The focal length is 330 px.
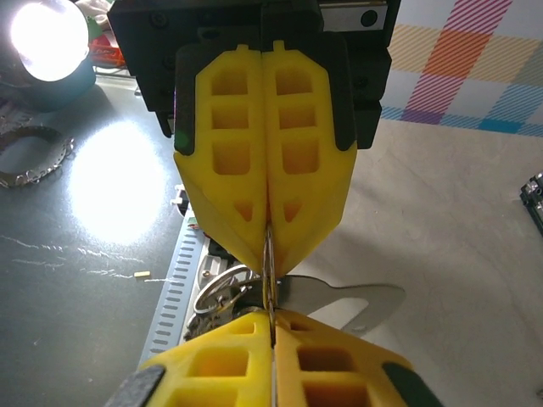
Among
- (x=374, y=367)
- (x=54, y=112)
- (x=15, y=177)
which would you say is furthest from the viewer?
(x=54, y=112)

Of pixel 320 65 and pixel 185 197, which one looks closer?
pixel 320 65

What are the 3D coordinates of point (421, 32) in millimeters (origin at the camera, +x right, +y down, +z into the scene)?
(277, -311, 596)

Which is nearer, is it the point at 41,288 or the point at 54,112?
the point at 41,288

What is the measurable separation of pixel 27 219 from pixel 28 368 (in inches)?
8.72

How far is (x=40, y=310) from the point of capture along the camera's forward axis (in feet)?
1.387

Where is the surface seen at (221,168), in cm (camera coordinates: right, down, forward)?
(-1.3, -1.0, 9.3)

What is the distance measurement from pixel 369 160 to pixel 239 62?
0.553m

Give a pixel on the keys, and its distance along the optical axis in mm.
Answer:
(270, 292), 93 mm

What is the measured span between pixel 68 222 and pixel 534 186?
2.429 ft

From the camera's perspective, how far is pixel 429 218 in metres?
0.544

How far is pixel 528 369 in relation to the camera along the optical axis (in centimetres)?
41.5

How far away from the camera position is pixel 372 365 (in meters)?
0.063

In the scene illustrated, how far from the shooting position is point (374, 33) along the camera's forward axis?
0.410ft

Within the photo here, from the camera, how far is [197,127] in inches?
3.59

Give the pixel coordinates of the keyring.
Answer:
(270, 273)

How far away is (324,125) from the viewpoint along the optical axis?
0.091 m

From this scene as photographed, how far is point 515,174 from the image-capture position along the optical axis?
0.614 m

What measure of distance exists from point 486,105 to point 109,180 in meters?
0.764
